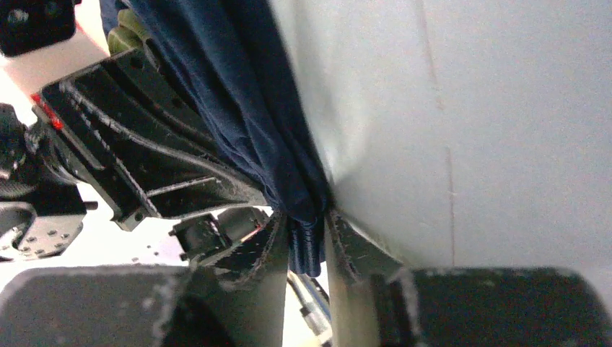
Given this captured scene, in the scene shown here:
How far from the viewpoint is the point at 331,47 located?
0.078 metres

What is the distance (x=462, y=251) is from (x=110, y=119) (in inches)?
7.09

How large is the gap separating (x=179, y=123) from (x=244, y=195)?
0.059m

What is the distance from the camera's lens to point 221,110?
0.120 metres

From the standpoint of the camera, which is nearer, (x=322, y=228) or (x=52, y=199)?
(x=322, y=228)

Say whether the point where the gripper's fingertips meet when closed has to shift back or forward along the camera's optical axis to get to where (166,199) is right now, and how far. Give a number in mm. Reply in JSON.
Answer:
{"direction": "forward", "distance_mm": 53}

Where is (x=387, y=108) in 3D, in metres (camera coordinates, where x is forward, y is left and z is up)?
(0.071, -0.018, 0.015)

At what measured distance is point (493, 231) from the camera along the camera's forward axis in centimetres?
6.1

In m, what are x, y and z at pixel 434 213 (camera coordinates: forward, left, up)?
(0.076, -0.031, -0.009)

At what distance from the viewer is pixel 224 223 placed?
575 millimetres

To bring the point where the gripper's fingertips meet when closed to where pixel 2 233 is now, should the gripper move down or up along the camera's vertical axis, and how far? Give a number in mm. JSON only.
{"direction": "down", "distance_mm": 27}

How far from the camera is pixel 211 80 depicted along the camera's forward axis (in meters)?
0.113

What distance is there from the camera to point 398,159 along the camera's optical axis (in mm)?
78

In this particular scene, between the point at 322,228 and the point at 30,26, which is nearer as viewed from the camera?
the point at 322,228

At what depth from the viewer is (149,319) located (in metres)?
0.038

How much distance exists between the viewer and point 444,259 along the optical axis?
0.272 feet

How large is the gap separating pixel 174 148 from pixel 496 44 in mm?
170

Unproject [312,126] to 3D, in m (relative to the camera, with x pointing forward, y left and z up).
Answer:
(0.117, -0.001, 0.018)

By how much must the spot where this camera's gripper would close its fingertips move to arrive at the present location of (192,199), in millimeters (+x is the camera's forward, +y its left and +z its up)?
(53, 76, 1)

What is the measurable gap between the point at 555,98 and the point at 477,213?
30 millimetres

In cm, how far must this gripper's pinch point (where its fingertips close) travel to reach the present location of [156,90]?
12.3

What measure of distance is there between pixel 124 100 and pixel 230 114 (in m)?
0.095

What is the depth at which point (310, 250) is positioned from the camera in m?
0.146

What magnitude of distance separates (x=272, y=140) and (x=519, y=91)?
0.285 feet

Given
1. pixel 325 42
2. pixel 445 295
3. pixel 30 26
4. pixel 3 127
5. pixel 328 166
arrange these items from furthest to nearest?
pixel 3 127
pixel 30 26
pixel 328 166
pixel 325 42
pixel 445 295

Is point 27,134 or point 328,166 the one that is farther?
point 27,134

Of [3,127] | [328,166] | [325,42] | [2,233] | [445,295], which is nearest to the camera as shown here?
[445,295]
